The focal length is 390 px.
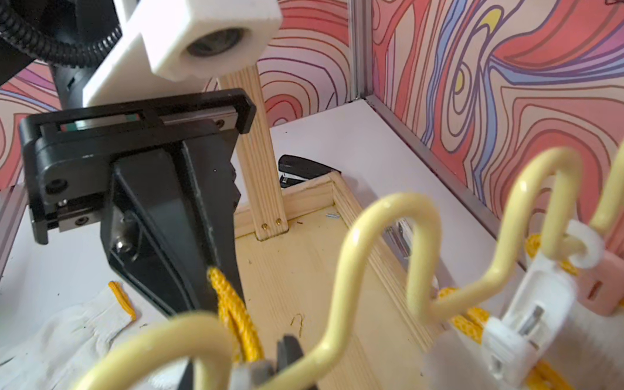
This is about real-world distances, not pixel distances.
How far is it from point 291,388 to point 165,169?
0.095 meters

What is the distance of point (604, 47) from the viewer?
0.399 metres

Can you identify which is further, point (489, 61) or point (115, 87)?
point (489, 61)

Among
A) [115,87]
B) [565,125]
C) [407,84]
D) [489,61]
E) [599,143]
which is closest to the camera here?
[115,87]

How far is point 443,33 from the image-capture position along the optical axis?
0.592 metres

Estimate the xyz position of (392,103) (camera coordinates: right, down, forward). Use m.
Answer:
(0.153, -0.173, 0.797)

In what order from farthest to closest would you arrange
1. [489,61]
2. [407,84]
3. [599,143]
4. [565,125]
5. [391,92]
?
1. [391,92]
2. [407,84]
3. [489,61]
4. [565,125]
5. [599,143]

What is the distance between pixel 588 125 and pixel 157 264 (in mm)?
449

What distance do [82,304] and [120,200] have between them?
0.471 meters

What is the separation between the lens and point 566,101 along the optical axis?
0.455m

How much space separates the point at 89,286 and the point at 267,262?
0.875 feet

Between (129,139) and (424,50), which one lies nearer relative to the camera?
(129,139)

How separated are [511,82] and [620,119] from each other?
127 millimetres

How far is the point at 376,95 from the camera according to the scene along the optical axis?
2.795 ft

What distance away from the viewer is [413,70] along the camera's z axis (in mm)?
698

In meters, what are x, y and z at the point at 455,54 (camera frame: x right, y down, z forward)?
(0.203, -0.192, 0.585)

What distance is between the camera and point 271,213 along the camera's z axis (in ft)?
1.848

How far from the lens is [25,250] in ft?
2.021

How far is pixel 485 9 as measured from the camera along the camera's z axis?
509 millimetres

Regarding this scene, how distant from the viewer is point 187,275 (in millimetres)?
142

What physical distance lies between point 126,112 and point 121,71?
0.083 ft

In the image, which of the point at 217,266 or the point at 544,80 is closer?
the point at 217,266

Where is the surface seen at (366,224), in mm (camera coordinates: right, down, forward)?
(10, 5, 84)
